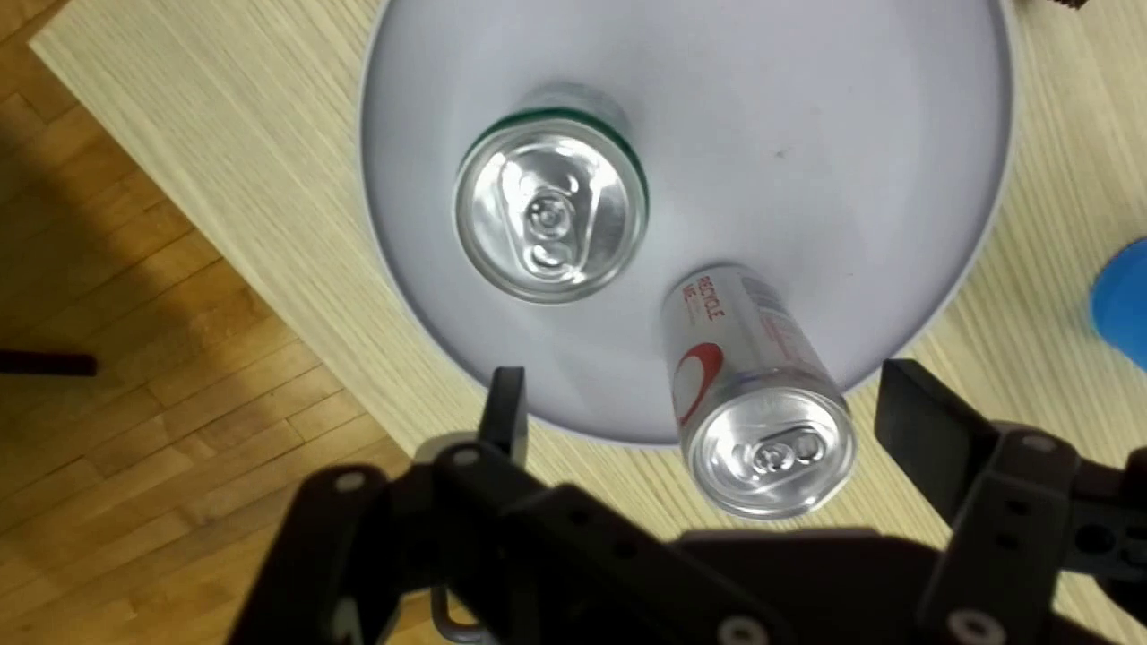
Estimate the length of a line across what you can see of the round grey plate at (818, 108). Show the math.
Real span ≈ 26.2 cm
Edges: (371, 222), (989, 222)
Span in the image = 989 - 371 = 618 px
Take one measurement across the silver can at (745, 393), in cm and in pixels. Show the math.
Real span ≈ 5.2 cm
Edges: (675, 414), (825, 371)
Span in the image = √((825 - 675)² + (414 - 371)²) = 156 px
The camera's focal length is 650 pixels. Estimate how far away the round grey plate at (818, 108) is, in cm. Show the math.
Distance from the camera = focal length × real span / span in the image = 650 × 26.2 / 618 = 27.6 cm
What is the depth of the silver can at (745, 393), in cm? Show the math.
Distance from the camera = focal length × real span / span in the image = 650 × 5.2 / 156 = 21.7 cm
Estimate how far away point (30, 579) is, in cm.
135.5
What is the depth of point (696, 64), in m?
0.264
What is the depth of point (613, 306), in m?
0.305
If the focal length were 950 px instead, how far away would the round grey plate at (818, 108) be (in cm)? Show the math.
Distance from the camera = focal length × real span / span in the image = 950 × 26.2 / 618 = 40.3 cm
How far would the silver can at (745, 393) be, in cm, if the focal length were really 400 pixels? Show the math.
Distance from the camera = focal length × real span / span in the image = 400 × 5.2 / 156 = 13.3 cm
